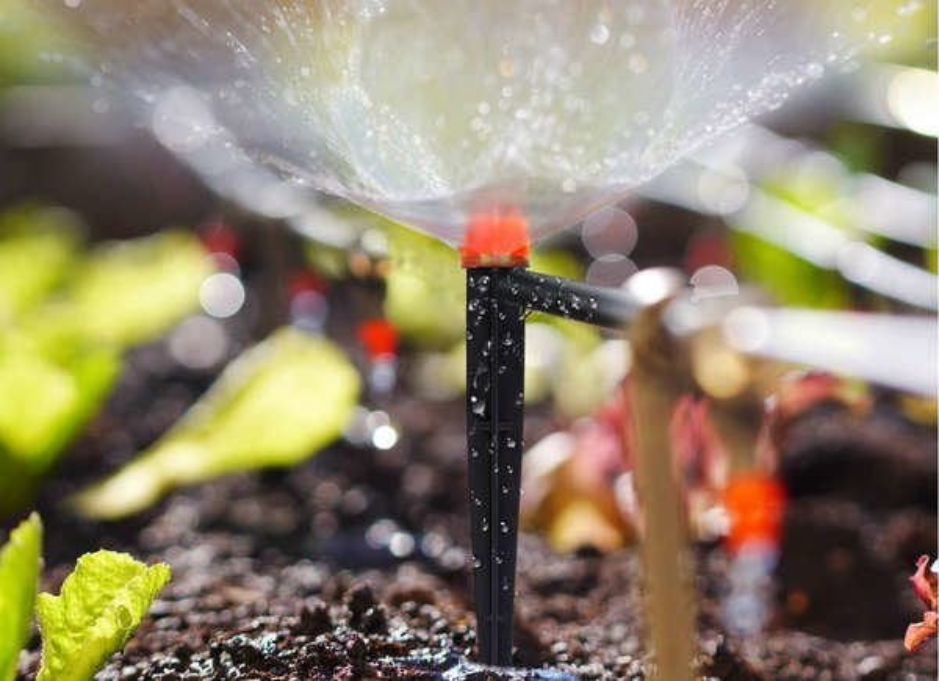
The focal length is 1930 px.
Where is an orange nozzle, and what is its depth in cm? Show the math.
Position in the image: (753, 509)
Endpoints: (750, 542), (758, 473)
Size in the image = sqrt((758 - 750)^2 + (542 - 473)^2) = 69 px
Physical size ≈ 2.4 cm
Depth = focal length * physical size / size in the image = 1930 * 2.4 / 69 = 67.1 cm
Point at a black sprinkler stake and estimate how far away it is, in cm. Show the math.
Position in the image: (507, 420)
Endpoints: (482, 661), (529, 273)
Size in the image = sqrt((529 - 482)^2 + (661 - 273)^2) = 391 px
Physical size ≈ 9.2 cm
Depth = focal length * physical size / size in the image = 1930 * 9.2 / 391 = 45.4 cm
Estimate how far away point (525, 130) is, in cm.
43.6
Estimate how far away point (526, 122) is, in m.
0.43
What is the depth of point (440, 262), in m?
0.57
